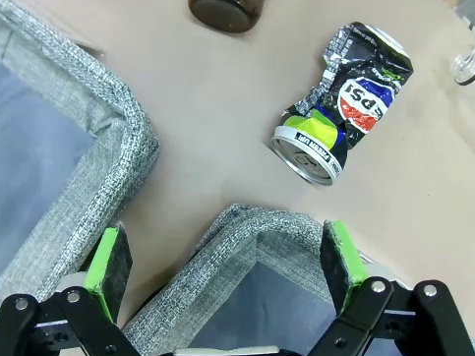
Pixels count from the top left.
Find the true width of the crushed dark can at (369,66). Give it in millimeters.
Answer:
I'd put it at 52 millimeters.
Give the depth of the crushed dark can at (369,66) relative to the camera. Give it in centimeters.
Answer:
Close to 25.0 centimeters.
